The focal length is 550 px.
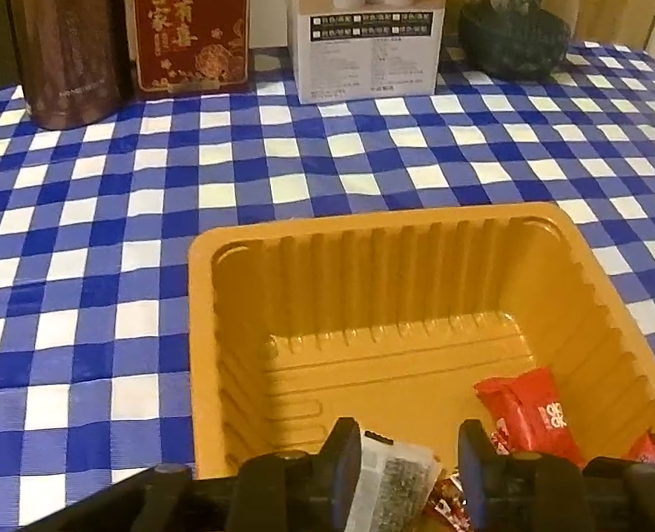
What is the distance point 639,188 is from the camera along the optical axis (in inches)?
17.16

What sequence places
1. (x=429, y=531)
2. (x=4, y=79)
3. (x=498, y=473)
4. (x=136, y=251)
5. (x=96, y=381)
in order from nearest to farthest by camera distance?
1. (x=498, y=473)
2. (x=429, y=531)
3. (x=96, y=381)
4. (x=136, y=251)
5. (x=4, y=79)

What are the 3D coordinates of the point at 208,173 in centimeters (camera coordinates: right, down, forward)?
(-9.6, -7.4, 43.1)

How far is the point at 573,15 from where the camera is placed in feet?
1.670

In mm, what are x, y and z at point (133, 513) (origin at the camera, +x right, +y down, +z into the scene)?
(-34, 40, 82)

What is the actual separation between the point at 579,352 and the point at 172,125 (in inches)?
15.14

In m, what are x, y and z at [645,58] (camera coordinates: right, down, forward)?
(0.441, -0.307, 0.656)

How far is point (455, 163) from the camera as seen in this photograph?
17.56 inches

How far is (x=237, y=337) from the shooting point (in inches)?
10.89

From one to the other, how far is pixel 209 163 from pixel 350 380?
0.746 feet

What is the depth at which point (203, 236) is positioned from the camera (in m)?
0.286

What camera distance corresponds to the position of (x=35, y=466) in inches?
9.99

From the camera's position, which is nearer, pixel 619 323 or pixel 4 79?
pixel 619 323

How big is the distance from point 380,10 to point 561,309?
310 millimetres

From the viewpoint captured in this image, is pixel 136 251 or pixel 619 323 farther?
pixel 136 251

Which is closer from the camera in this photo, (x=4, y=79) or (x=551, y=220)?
(x=551, y=220)

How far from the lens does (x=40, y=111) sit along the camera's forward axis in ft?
1.513

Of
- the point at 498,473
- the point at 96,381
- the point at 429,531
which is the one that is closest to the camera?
the point at 498,473

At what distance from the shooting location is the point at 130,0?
0.445 m

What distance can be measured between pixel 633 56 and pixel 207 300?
2.289 feet

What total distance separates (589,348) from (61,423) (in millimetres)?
291

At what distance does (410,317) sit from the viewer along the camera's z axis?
1.075ft

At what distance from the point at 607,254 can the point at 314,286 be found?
0.747 ft
